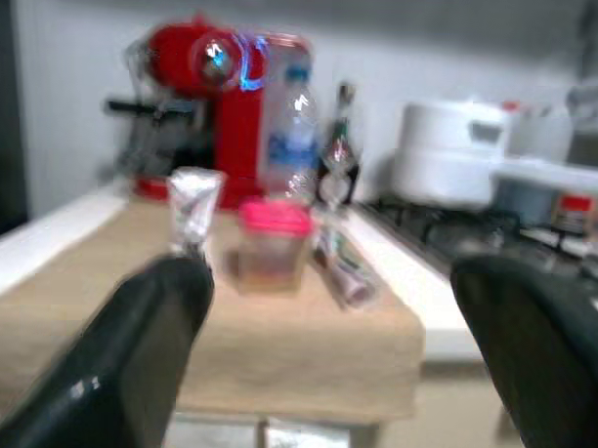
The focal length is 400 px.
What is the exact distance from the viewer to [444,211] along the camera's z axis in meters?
0.64

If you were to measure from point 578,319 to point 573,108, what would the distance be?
99.0 centimetres

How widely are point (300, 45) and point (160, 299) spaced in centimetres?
57.2

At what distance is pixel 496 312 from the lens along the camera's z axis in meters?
0.08

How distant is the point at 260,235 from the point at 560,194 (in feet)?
2.14

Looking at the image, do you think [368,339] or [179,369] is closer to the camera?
[179,369]

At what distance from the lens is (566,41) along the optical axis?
85.6 centimetres

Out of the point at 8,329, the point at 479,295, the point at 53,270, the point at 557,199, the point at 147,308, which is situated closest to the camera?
the point at 147,308

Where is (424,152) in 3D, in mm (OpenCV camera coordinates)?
(201, -114, 635)

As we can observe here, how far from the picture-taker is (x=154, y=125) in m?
0.56

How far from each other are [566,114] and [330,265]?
630mm

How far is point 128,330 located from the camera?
62 millimetres

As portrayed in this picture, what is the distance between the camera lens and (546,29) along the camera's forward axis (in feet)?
2.77

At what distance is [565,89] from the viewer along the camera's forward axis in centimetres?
88.0

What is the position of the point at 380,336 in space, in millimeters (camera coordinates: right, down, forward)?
(63, 87, 306)

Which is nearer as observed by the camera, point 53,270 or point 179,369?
point 179,369

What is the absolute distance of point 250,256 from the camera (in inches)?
12.91

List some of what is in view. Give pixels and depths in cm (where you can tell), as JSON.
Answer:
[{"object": "clear water bottle", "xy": [289, 129]}, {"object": "silvery packet", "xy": [194, 208], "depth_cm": 30.0}, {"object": "red coffee machine", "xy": [198, 101], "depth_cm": 58.4}]
